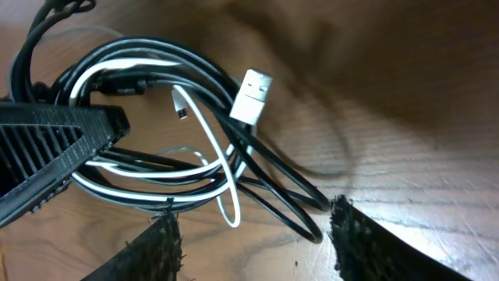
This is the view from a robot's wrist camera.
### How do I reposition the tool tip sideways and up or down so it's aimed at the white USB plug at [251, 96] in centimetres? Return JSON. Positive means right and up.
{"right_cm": 0.2, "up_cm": 3.9}

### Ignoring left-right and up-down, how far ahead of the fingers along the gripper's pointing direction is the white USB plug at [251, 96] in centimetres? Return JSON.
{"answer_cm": 4.8}

